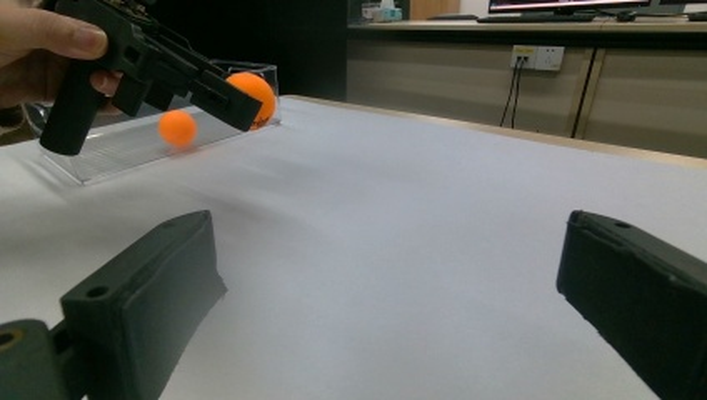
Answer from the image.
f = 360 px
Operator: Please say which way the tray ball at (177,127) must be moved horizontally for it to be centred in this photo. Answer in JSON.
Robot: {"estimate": "right"}
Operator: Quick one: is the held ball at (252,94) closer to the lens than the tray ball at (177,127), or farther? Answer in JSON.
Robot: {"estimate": "closer"}
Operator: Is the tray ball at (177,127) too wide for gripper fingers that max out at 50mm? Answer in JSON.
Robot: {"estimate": false}
